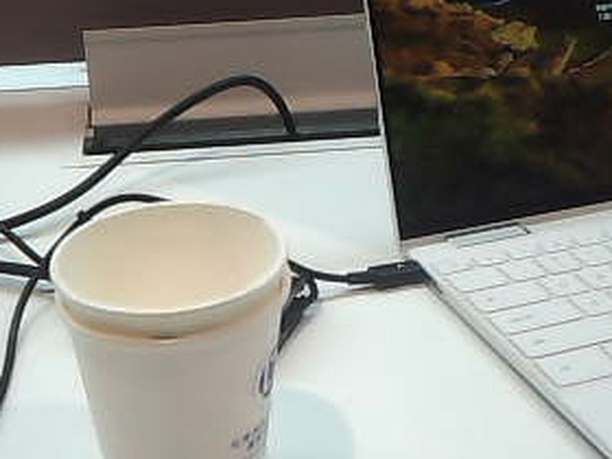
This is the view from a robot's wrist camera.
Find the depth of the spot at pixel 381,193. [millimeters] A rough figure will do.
559

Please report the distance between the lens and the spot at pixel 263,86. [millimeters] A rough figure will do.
605

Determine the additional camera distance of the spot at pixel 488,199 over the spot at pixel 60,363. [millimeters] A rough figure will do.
91

